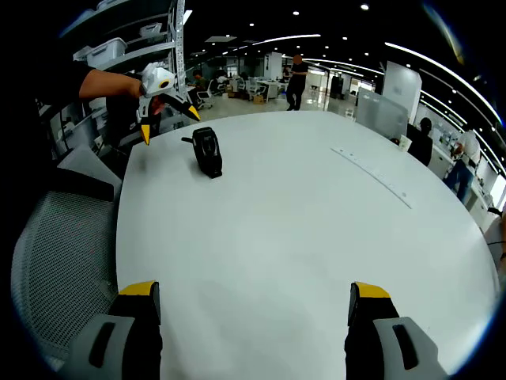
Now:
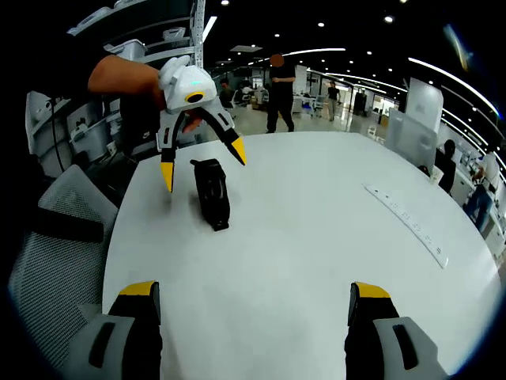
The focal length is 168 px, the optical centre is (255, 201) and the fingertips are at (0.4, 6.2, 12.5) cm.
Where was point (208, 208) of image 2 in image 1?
[205, 162]
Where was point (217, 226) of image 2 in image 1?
[213, 174]
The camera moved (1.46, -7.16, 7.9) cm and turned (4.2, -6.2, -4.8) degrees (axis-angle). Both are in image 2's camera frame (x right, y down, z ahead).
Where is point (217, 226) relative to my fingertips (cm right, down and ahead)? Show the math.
In image 1: (213, 174)
Lens distortion: small
Corrected for the turn = (213, 174) rotated by (-4.2, 6.2, 4.8) degrees = (234, 184)
Parallax in y = 184 - 226 = -42 px
Pixels from centre = 184 - 201 = -17 px
Depth = (focal length * move down - pixels from centre * move ahead) / parallax = (168 * (-7.16) - (-17) * 7.9) / (-42) = (-1202.88 - (-134.3)) / (-42) = -1068.58 / (-42) = 25.4 cm
Right of the camera: about -6.1 cm
Down from the camera: about 3.9 cm
Offset = (right, down, depth) - fingertips = (-6.1, 3.9, 25.4) - (0.4, 6.2, 12.5) = (-6.5, -2.3, 12.9) cm
Is that point where the fingertips would close? no
